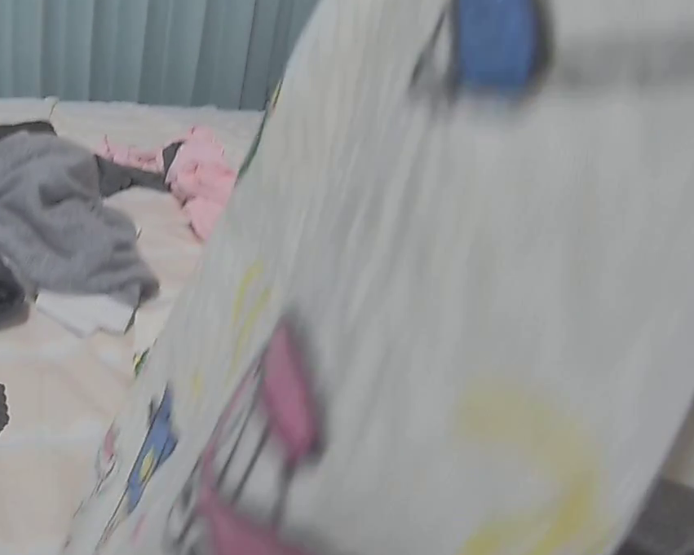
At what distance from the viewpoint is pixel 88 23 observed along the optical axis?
1.019 m

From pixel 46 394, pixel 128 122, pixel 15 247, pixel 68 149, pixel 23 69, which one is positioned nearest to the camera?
pixel 46 394

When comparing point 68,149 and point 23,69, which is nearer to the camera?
point 68,149

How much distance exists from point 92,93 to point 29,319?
126.0cm

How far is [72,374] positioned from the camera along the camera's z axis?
0.249 metres

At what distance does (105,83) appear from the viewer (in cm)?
116.5

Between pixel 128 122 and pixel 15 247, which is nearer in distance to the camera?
pixel 15 247

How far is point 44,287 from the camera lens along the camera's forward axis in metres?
0.266

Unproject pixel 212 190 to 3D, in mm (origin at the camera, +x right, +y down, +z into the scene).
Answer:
(-156, -101, 474)

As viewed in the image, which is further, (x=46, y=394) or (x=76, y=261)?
(x=76, y=261)

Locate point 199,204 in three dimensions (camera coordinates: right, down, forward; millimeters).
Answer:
(-170, -82, 469)

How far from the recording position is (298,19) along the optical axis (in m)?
1.524

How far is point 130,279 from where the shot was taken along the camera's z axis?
0.313 metres

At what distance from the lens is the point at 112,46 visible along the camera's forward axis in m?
1.111

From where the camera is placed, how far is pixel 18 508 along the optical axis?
0.165m

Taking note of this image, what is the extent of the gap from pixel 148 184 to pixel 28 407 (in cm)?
40.6

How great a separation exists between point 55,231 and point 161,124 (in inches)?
26.81

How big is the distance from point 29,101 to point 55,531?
3.523 feet

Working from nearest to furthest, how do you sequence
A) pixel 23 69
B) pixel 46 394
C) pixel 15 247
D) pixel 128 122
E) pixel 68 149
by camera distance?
pixel 46 394, pixel 15 247, pixel 68 149, pixel 128 122, pixel 23 69

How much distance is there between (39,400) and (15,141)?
264 millimetres

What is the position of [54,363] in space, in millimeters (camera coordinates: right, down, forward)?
(-195, 70, 249)

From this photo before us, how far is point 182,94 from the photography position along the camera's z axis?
135.7 cm

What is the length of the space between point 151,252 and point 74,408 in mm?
219
